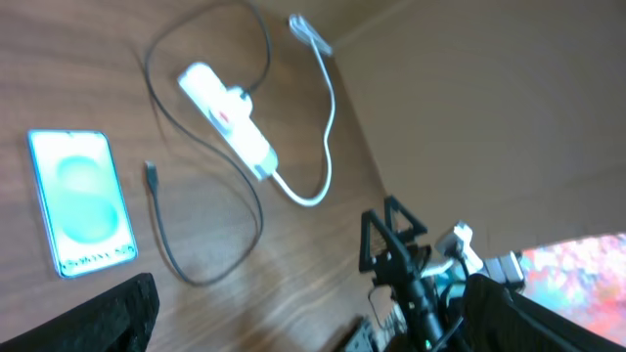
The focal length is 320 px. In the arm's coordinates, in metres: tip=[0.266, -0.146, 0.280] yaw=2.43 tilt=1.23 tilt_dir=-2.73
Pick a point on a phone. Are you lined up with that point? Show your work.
Phone: at (79, 190)
Spot straight below the gripper: (24, 340)
Offset right in the image ≈ -0.012 m, ignoring height (the point only appears right of the landing spot because of the viewpoint)
Offset up in the image ≈ 0.133 m
Image right, in the arm's axes = (cos(yaw), sin(yaw)) = (cos(2.43), sin(2.43)) = (-0.757, 0.653)
Image up, in the arm's axes = (-sin(yaw), cos(yaw)) = (-0.653, -0.757)
Move = offset right * image right + offset up * image up = -0.012 * (-0.757, 0.653) + 0.133 * (-0.653, -0.757) = (-0.078, -0.109) m
Goal = tip + move = (0.266, -0.146) + (-0.078, -0.109) = (0.188, -0.255) m
Distance to move = sqrt((-0.078)^2 + (-0.109)^2) = 0.134 m
Lined up (within 0.02 m)? 0.134 >= 0.02, so no
